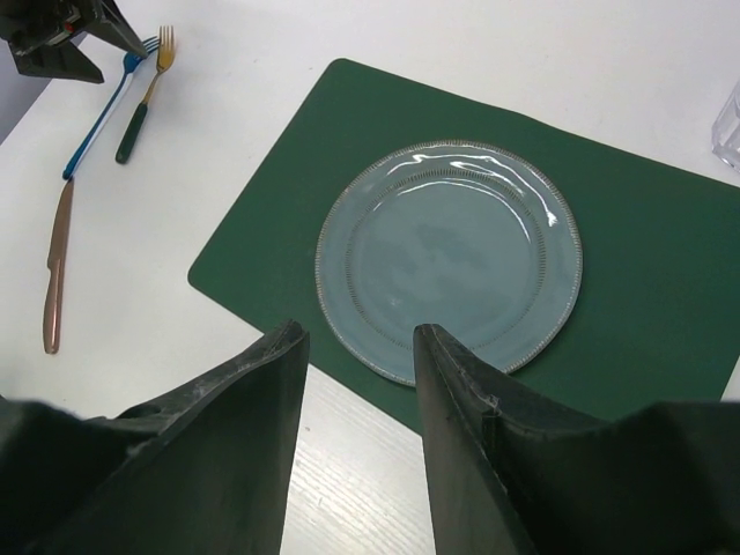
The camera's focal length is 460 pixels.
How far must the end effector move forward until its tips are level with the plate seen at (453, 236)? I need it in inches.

7.9 in.

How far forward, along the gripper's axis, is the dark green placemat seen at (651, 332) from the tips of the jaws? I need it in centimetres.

10.5 cm.

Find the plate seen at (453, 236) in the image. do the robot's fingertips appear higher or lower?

Lower.

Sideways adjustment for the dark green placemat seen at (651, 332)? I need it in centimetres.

Right 21.8 cm.

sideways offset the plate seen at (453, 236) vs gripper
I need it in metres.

Right 0.078 m.

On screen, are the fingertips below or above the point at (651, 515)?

Above.

